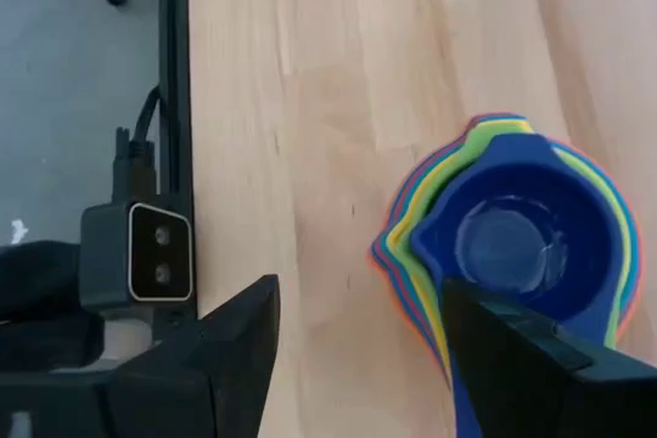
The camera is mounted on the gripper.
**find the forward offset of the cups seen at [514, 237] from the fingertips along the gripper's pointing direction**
2.2 cm

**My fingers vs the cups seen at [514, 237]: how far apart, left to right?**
Right 4.9 cm

